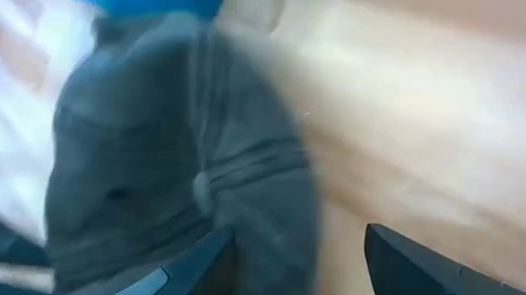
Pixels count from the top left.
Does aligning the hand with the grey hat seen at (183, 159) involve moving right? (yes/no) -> No
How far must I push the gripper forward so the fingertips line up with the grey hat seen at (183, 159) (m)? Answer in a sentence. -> The fingertips would draw level with the grey hat seen at (183, 159) after a forward move of 0.073 metres.
